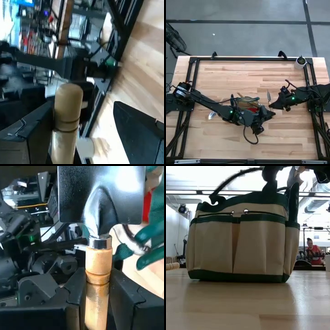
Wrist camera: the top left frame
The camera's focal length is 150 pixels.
Say whether the arm needs to shift left or right to align with the round-ended wooden handle at x=66, y=116.
Answer:
left
